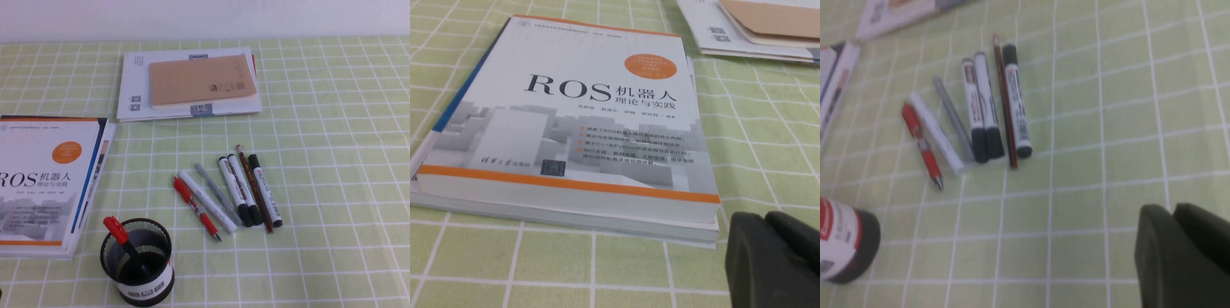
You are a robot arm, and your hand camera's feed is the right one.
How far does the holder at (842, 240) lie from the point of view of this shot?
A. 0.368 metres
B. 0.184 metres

A

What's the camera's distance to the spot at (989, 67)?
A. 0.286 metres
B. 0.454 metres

B

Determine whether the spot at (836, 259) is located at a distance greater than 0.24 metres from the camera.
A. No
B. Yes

B

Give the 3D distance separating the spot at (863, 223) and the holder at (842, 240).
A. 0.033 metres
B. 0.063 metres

A

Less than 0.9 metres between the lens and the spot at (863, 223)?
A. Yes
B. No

A

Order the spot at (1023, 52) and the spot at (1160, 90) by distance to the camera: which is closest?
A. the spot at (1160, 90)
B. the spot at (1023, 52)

A

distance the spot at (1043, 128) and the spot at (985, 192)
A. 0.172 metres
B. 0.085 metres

B

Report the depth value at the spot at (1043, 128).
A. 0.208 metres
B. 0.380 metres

B

